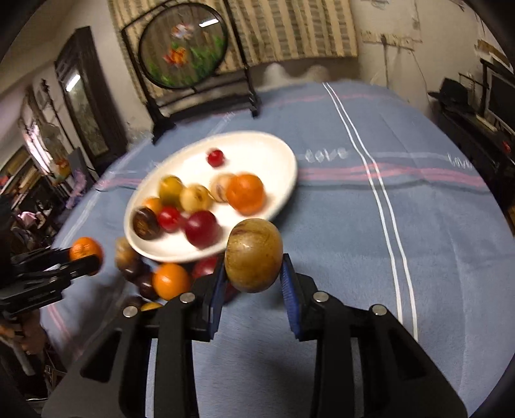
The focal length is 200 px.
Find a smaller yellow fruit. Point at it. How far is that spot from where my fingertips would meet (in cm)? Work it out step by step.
Where the fingertips would meet: at (256, 264), depth ≈ 12.9 cm
Smaller yellow fruit: at (195, 198), depth ≈ 23.0 cm
Ahead = object depth − fingertip depth = 23.0 − 12.9 = 10.1 cm
Right of the fingertips ≈ -7.1 cm
Down from the fingertips ≈ -5.1 cm
Straight-line distance = √(ahead² + right² + down²) = √(10.1² + (-7.1)² + (-5.1)²) = 13.4 cm
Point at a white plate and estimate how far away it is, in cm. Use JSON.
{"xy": [261, 154], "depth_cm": 30.1}
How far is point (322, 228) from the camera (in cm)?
19.7
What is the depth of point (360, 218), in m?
0.191
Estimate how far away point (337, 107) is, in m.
0.387
